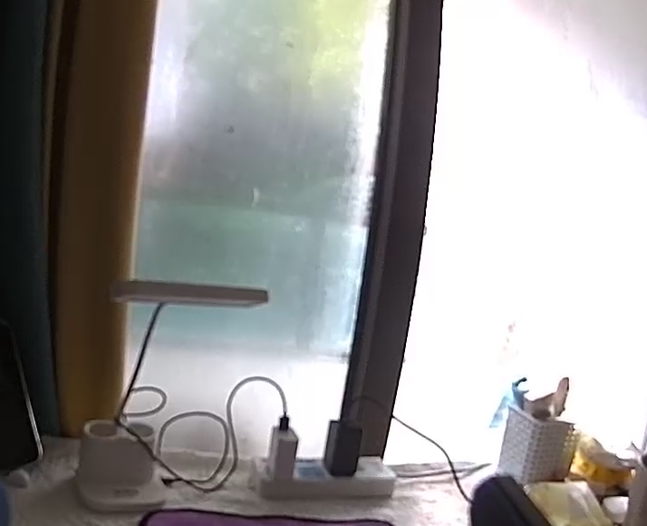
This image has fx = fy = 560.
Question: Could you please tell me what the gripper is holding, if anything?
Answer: Nothing that can be seen.

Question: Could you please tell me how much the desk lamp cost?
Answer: I'm sorry, but the lamp's price can't be told from the photo.

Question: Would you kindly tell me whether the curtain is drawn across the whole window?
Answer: No, it isn't.

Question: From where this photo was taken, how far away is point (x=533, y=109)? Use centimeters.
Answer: 94.6 cm

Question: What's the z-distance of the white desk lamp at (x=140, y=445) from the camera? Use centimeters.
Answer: 59.1 cm

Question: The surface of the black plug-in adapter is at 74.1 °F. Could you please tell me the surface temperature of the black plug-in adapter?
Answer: The surface of the black plug-in adapter is at 74.1 °F.

